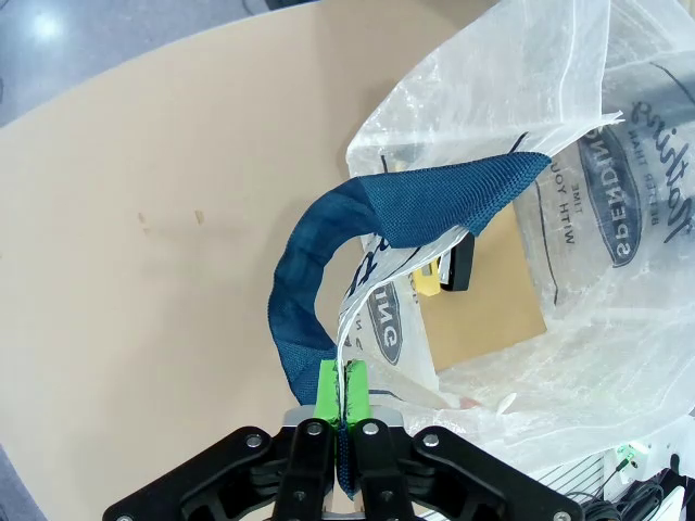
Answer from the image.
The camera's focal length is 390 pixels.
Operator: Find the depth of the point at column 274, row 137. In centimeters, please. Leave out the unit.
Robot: 35.8
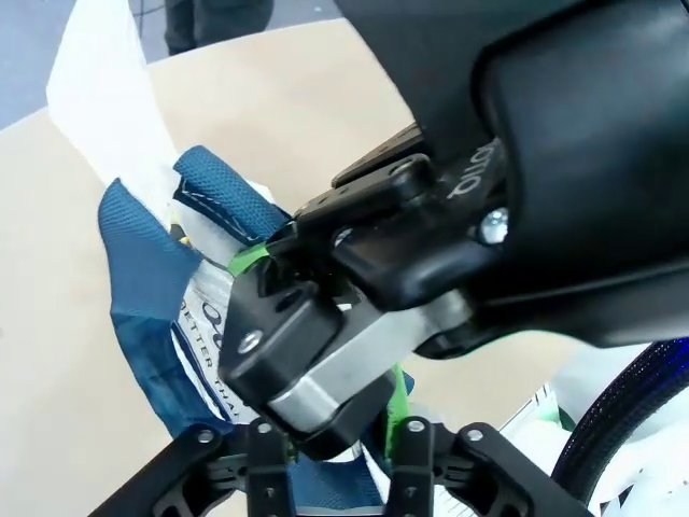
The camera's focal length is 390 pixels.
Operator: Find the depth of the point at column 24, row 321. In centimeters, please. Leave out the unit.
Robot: 27.9
